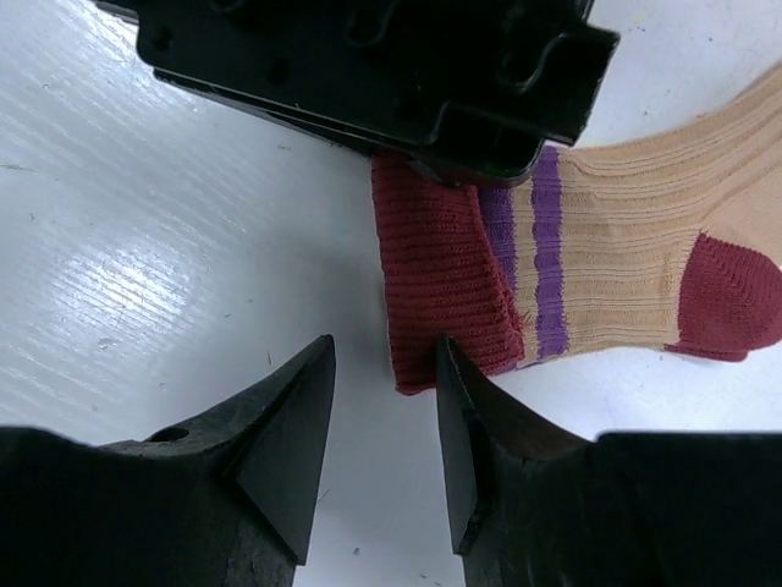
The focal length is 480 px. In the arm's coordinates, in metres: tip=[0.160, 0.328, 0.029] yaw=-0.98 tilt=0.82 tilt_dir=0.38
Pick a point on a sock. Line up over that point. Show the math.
Sock: at (446, 286)
Where the gripper would land: (373, 338)
Offset right in the picture ≈ 0.021 m
Offset up in the picture ≈ 0.020 m
Picture right, in the arm's axes = (cos(yaw), sin(yaw)) = (cos(-0.98), sin(-0.98)) = (0.557, -0.830)
Picture up, in the arm's axes = (-sin(yaw), cos(yaw)) = (0.830, 0.557)
Move = offset right * picture right + offset up * picture up = 0.021 * (0.557, -0.830) + 0.020 * (0.830, 0.557) = (0.028, -0.006) m
New position = tip + move = (0.160, 0.328) + (0.028, -0.006) = (0.188, 0.322) m
Length of the move = sqrt(0.028^2 + (-0.006)^2) = 0.029 m
Lined up before the move (within 0.02 m)? 0.029 >= 0.02, so no
